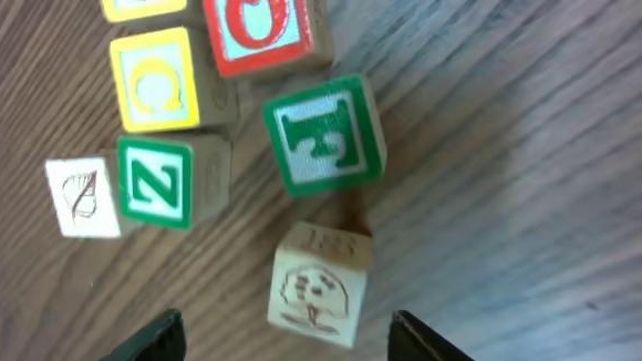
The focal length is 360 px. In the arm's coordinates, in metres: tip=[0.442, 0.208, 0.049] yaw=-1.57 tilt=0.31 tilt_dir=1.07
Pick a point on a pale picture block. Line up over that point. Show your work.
Pale picture block: pixel (314, 290)
Where the gripper would land: (304, 284)
Gap right in the picture ≈ 0.004 m
Gap up in the picture ≈ -0.002 m
Picture right, in the arm's axes = (cos(yaw), sin(yaw)) = (cos(-1.57), sin(-1.57)) = (0.001, -1.000)
Picture up, in the arm's axes = (-sin(yaw), cos(yaw)) = (1.000, 0.001)
Move = gap right × picture right + gap up × picture up = 0.004 × (0.001, -1.000) + (-0.002) × (1.000, 0.001) = (-0.002, -0.004) m
Target = tip + move = (0.442, 0.208) + (-0.002, -0.004) = (0.440, 0.204) m
Length of the move = √((-0.002)² + (-0.004)²) = 0.004 m
Lined up to begin with (within 0.02 m)? 0.004 < 0.02, so yes
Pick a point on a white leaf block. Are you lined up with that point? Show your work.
White leaf block: pixel (83, 198)
Where the gripper would land: (304, 284)
Gap right in the picture ≈ -0.086 m
Gap up in the picture ≈ 0.021 m
Picture right, in the arm's axes = (cos(yaw), sin(yaw)) = (cos(-1.57), sin(-1.57)) = (0.001, -1.000)
Picture up, in the arm's axes = (-sin(yaw), cos(yaw)) = (1.000, 0.001)
Move = gap right × picture right + gap up × picture up = -0.086 × (0.001, -1.000) + 0.021 × (1.000, 0.001) = (0.021, 0.086) m
Target = tip + move = (0.442, 0.208) + (0.021, 0.086) = (0.463, 0.294) m
Length of the move = √(0.021² + 0.086²) = 0.089 m
Lined up (within 0.02 m)? 0.089 ≥ 0.02, so no
